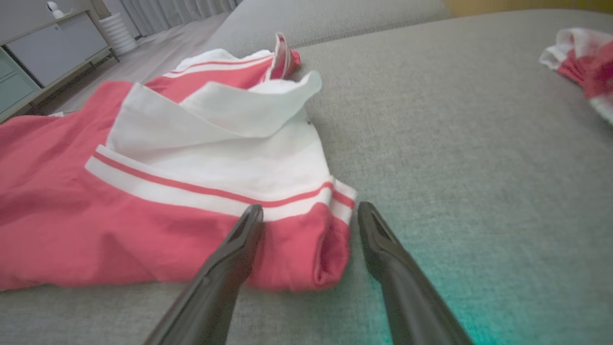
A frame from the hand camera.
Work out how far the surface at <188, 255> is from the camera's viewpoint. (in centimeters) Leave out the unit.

9.7

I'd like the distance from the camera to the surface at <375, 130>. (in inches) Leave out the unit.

5.5

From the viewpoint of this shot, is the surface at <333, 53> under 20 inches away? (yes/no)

yes

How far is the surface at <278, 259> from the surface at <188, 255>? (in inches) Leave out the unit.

1.5

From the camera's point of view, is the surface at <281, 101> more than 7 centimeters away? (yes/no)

yes

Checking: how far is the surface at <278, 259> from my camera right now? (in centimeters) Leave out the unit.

9.0

